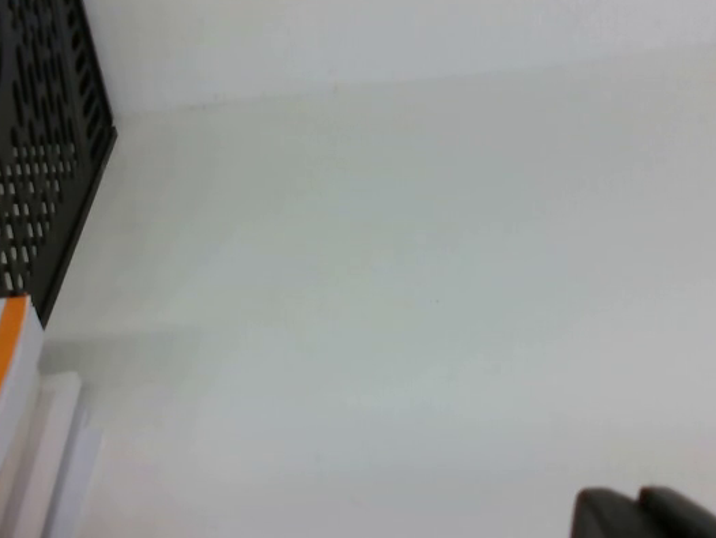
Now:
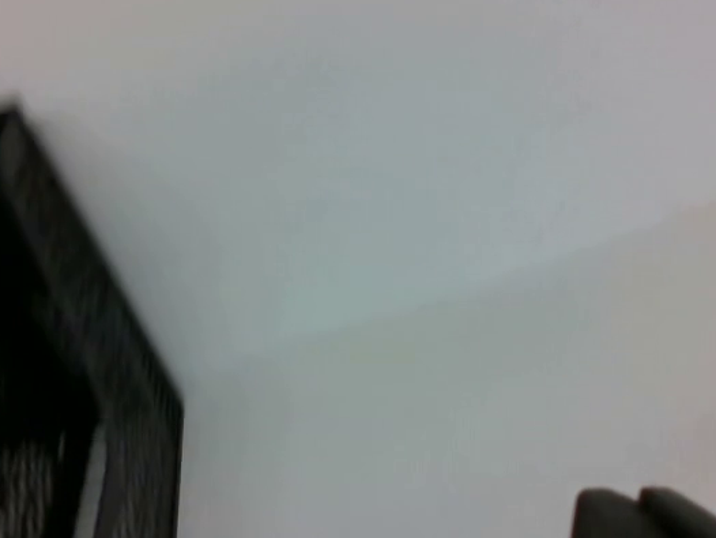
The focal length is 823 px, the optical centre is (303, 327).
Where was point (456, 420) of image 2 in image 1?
[433, 188]
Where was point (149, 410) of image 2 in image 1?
[69, 102]
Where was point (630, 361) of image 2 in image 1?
[651, 160]
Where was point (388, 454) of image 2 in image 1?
[346, 208]
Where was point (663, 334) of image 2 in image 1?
[693, 141]
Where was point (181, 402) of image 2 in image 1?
[115, 127]
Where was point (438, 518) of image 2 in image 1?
[391, 273]
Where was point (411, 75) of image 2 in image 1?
out of view
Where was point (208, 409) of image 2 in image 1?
[145, 141]
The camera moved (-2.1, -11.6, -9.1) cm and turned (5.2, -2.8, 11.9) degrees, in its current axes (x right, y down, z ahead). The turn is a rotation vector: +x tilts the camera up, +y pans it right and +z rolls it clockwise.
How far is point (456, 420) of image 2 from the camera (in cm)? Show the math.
In image 1: (433, 188)
Lens distortion: small
With the camera's turn undone = (433, 188) rotated by (-5.2, 2.8, -11.9) degrees = (449, 235)
Shift in y = 235 - 420 = -185 px
Pixels from centre = 235 - 327 = -92 px
Depth = (focal length * move down - pixels from centre * move ahead) / shift = (823 * (-11.6) - (-92) * (-9.1)) / (-185) = (-9546.8 - 837.2) / (-185) = -10384 / (-185) = 56.1 cm
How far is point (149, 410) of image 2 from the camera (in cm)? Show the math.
In image 1: (69, 102)
Lens distortion: small
With the camera's turn undone = (69, 102) rotated by (-5.2, 2.8, -11.9) degrees = (83, 229)
Shift in y = 229 - 410 = -181 px
Pixels from centre = 229 - 327 = -98 px
Depth = (focal length * move down - pixels from centre * move ahead) / shift = (823 * (-11.6) - (-98) * (-9.1)) / (-181) = (-9546.8 - 891.8) / (-181) = -10438.6 / (-181) = 57.7 cm
